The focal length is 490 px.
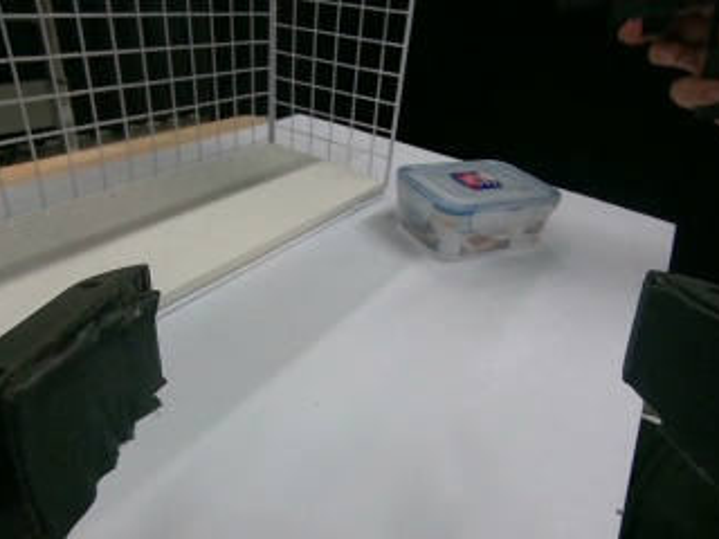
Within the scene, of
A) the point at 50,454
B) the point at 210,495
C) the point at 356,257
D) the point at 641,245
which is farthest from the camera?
the point at 641,245

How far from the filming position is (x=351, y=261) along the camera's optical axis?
37.6 centimetres

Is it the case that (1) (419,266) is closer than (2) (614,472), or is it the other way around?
(2) (614,472)

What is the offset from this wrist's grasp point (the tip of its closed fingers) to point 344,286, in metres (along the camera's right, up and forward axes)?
(-0.017, -0.004, 0.233)

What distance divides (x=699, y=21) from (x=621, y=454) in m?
0.290

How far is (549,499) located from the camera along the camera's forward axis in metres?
0.219

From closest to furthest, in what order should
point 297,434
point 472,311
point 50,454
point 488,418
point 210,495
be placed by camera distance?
point 50,454
point 210,495
point 297,434
point 488,418
point 472,311

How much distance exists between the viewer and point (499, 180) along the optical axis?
0.418m

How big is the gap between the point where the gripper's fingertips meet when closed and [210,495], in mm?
141

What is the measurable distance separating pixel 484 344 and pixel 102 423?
265mm

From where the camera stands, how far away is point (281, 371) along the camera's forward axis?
0.268 m

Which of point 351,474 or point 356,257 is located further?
point 356,257

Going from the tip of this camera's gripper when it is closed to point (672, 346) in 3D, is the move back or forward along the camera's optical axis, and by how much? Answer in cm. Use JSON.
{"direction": "back", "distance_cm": 3.3}

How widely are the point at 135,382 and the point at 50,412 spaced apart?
0.066 feet

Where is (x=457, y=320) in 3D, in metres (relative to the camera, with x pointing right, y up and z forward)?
(0.065, -0.034, 0.328)

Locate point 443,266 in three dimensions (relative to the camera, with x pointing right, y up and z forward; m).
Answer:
(0.066, 0.003, 0.388)

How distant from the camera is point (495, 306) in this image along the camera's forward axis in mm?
347

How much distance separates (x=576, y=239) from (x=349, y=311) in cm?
25.5

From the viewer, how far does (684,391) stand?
3.09 inches

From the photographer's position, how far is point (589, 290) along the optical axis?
1.249 feet

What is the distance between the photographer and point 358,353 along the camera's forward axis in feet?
0.947

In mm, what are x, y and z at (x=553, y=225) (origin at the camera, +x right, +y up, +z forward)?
(189, 43, 480)

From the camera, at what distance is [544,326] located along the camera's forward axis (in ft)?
1.093

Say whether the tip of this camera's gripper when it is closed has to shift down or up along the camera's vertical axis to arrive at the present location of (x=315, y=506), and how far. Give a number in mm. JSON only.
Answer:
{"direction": "down", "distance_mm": 92}

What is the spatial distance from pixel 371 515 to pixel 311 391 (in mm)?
73

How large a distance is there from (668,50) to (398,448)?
324 mm

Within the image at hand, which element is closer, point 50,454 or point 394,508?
point 50,454
